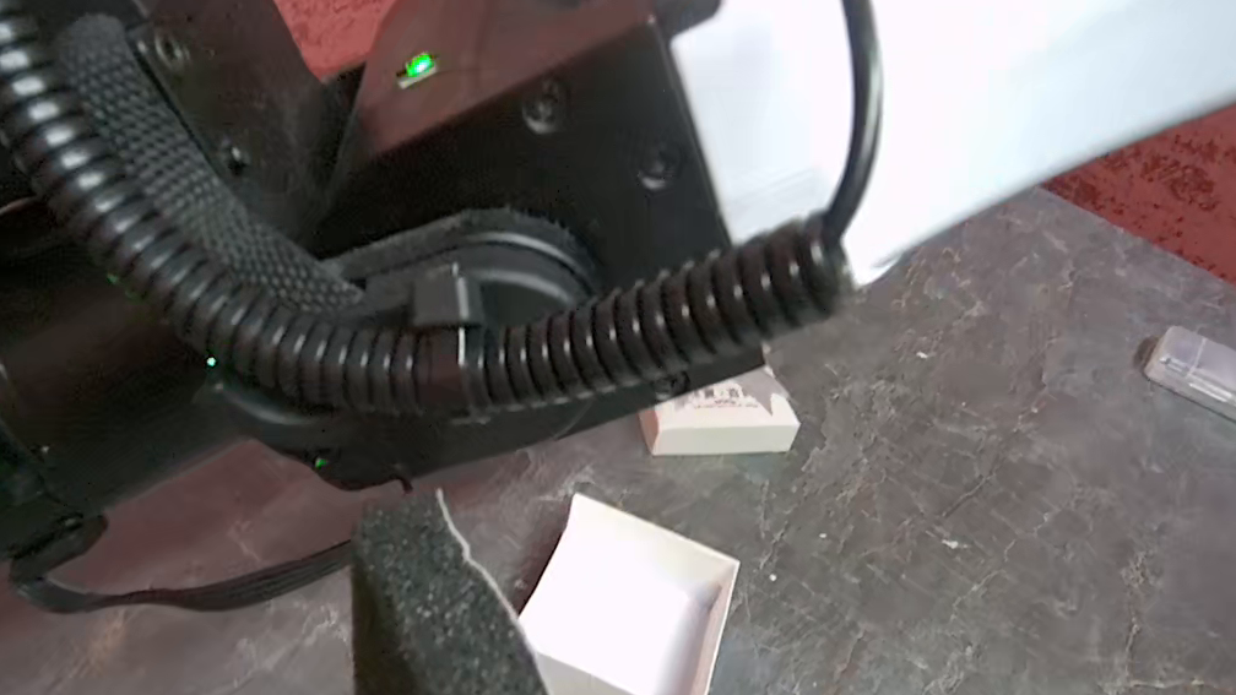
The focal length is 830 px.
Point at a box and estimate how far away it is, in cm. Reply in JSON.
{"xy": [623, 619], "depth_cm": 32.9}
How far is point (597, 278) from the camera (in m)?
0.120
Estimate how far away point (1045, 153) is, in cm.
11.0
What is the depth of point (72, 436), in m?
0.143
